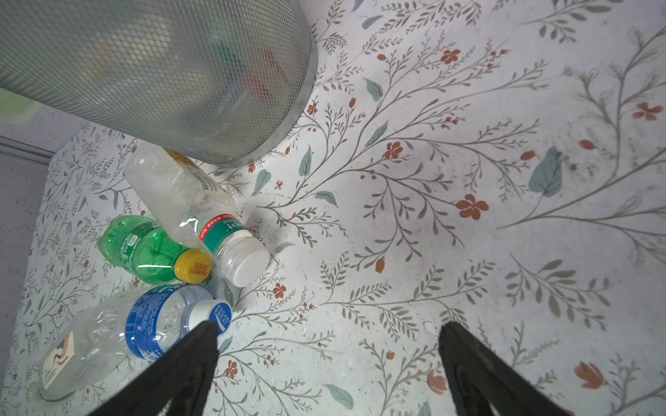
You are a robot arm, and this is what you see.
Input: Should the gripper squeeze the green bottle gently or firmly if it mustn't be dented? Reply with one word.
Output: Gently
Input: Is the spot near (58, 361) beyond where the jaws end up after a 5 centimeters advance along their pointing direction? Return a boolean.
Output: True
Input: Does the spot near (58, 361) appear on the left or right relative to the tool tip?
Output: Confirmed: left.
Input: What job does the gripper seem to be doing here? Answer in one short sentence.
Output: It seems to be picking up plastic bottles, perhaps to put them in the mesh bin.
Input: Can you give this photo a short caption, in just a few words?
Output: Plastic bottles beside a mesh bin
